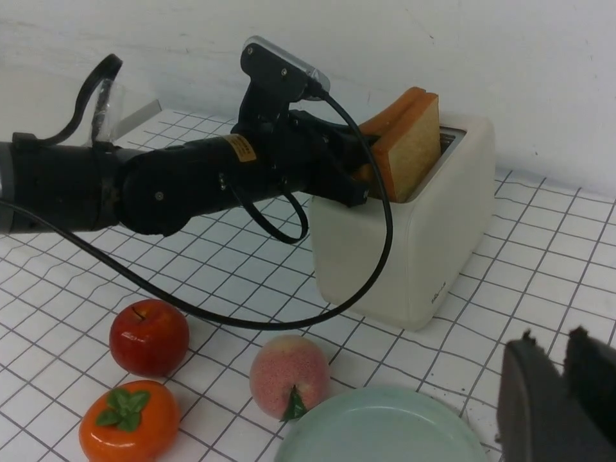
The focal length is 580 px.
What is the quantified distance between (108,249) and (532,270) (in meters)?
0.59

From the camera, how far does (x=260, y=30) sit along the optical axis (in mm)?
945

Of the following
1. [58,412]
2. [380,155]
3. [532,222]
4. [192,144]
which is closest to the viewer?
[192,144]

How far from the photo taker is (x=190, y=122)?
113.6cm

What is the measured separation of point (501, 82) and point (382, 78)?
18.0 cm

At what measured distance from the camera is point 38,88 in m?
1.33

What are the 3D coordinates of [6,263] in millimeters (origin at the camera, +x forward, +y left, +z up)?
(897, 456, -49)

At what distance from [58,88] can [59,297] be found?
68.3 cm

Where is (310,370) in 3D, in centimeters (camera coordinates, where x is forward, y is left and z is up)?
(53.2, -0.3, -12.8)

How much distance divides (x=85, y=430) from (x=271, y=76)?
35.9 centimetres

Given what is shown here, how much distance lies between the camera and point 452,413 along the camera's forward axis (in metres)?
0.52

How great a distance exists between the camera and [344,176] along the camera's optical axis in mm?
494

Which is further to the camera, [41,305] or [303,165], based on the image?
[41,305]

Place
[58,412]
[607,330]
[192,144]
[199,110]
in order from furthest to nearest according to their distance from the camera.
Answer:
[199,110]
[58,412]
[607,330]
[192,144]

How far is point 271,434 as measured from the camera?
1.837 ft

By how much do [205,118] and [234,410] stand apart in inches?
27.21

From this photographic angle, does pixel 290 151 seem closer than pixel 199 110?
Yes

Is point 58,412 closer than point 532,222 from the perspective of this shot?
Yes

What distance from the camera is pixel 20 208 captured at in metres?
0.37

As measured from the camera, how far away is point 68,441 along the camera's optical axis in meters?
0.60

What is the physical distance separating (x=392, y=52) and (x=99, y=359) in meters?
0.56

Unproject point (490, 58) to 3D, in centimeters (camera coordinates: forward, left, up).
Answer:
(74.7, -23.4, 22.1)

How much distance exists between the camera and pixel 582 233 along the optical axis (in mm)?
704
